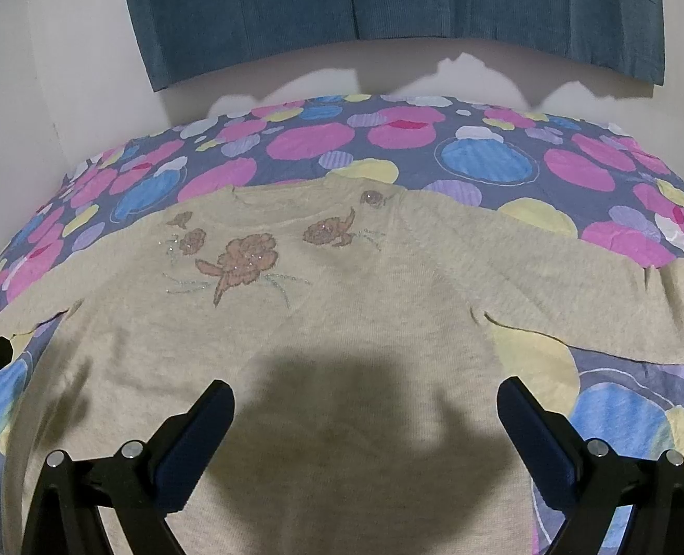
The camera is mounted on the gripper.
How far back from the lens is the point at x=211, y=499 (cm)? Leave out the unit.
14.0

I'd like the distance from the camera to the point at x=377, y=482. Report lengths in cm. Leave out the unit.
14.3

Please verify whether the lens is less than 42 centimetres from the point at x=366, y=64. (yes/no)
No.

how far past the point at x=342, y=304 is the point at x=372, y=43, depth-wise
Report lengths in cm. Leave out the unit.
34.6

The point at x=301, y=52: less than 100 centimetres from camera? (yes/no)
Yes.

